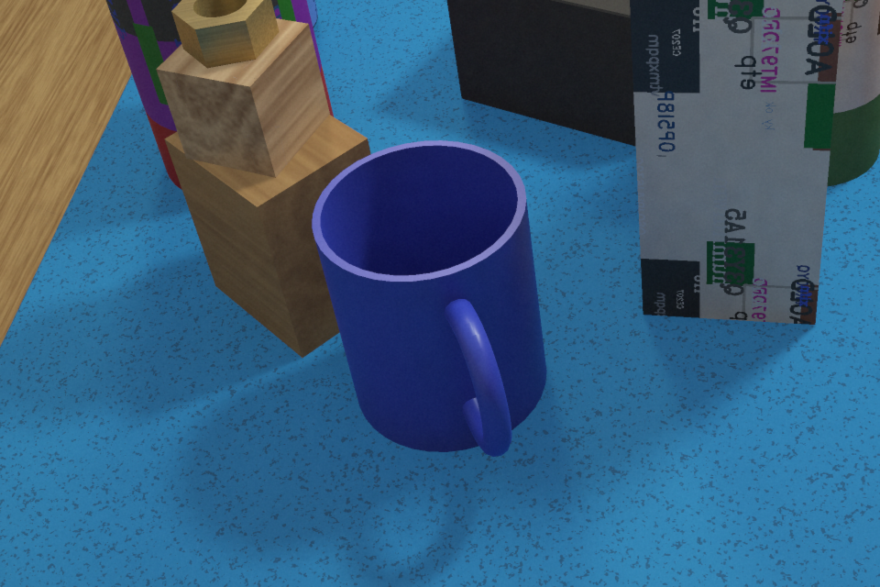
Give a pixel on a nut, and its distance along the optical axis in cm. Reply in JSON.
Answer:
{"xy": [226, 32], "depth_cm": 47.9}

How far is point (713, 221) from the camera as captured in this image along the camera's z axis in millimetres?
498

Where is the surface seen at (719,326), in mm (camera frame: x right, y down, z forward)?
(112, 13, 531)

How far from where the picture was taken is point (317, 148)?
515 millimetres

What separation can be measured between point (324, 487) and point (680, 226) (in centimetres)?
16.8

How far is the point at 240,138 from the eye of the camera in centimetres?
49.8

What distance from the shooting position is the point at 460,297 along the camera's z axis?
45.0 centimetres

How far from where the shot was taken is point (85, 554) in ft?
1.612

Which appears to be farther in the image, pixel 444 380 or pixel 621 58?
pixel 621 58

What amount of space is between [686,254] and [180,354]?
0.216m

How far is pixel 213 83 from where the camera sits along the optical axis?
48.4cm

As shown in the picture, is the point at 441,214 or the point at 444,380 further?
the point at 441,214

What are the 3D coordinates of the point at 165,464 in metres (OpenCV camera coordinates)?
(-0.108, 0.067, 0.518)

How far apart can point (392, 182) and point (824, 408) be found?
18.3 centimetres

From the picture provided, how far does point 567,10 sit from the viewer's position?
59.0 centimetres

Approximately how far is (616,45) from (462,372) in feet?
0.630

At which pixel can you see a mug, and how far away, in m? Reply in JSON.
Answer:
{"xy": [427, 314], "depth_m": 0.452}

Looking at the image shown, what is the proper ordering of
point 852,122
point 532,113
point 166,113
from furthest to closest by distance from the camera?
point 532,113, point 166,113, point 852,122

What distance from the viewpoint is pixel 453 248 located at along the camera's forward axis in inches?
20.85
